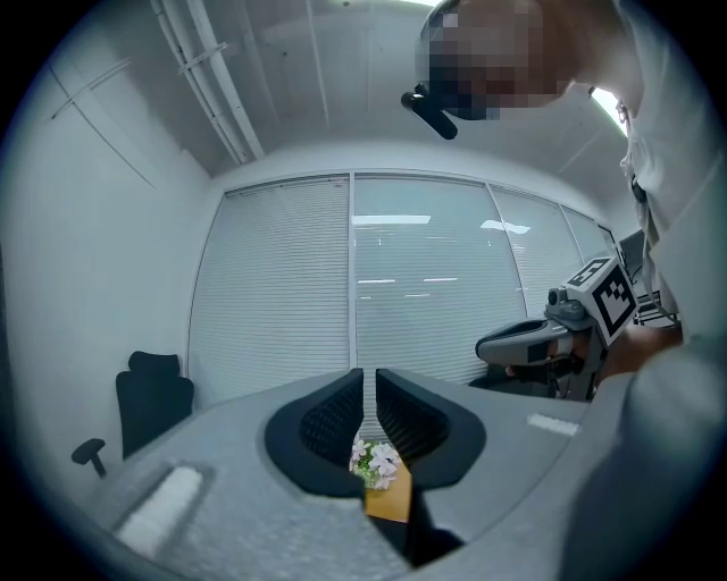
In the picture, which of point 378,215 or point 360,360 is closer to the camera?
point 360,360

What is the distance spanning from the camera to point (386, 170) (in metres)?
1.132

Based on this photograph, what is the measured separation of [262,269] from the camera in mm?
951

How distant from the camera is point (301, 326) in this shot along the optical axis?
86.7 centimetres

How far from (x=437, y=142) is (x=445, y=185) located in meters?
0.636

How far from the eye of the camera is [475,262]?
3.147 ft

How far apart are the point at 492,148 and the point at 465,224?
1.377 metres

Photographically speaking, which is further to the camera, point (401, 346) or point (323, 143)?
point (323, 143)

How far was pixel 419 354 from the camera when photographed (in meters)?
0.830

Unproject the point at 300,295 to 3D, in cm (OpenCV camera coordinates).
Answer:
(-35.5, 4.5, 91.2)

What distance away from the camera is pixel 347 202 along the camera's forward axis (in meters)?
1.079

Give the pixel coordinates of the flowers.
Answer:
(376,460)

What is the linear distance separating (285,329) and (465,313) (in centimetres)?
99.5

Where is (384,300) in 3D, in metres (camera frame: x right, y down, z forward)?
(0.105, 0.068, 0.902)

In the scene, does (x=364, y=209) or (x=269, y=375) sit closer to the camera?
(x=269, y=375)

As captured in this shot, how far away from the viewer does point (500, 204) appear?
1087mm

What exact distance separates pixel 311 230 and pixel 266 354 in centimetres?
77.6

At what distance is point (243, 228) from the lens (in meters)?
1.031
